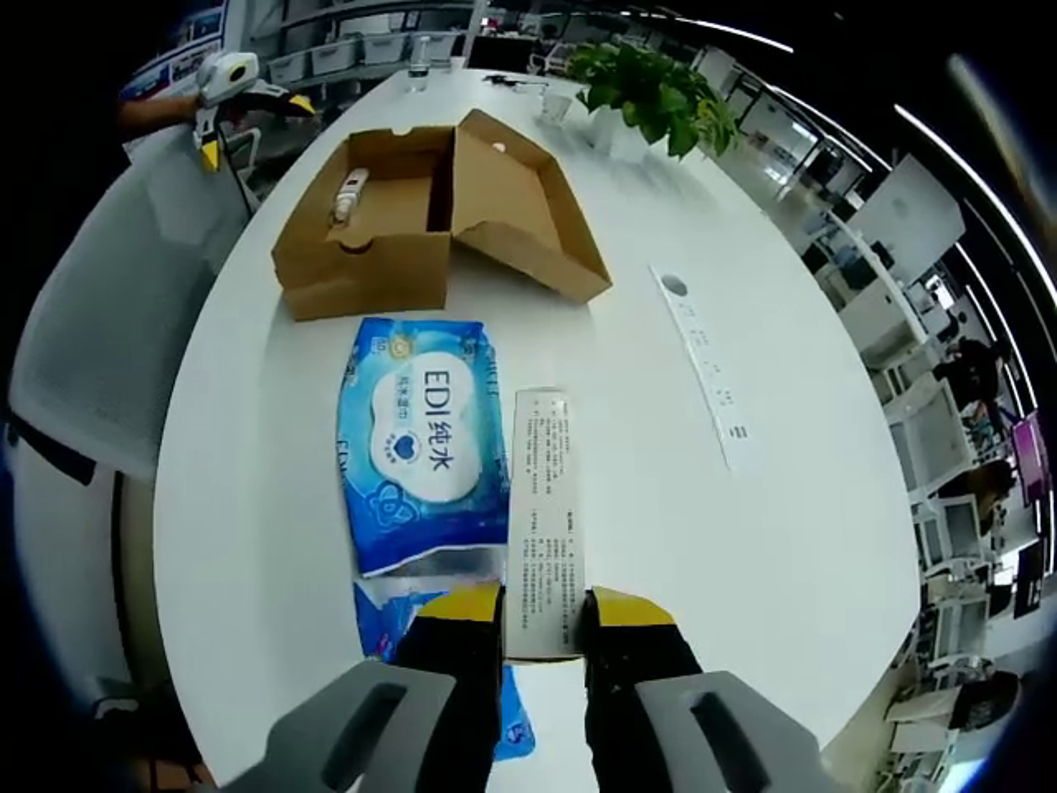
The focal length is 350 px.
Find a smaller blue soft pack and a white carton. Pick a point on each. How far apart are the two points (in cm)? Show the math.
Smaller blue soft pack: pixel (420, 420), depth ≈ 22.3 cm
White carton: pixel (545, 554), depth ≈ 11.4 cm
Difference in the image plane ≈ 9.6 cm
Depth difference = 22.3 − 11.4 = 10.9 cm
Total distance = √(difference in the image plane² + depth difference²) = √(9.6² + 10.9²) = 14.5 cm
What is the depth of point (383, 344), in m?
0.236
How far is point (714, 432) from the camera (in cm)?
33.3
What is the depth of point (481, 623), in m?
0.082
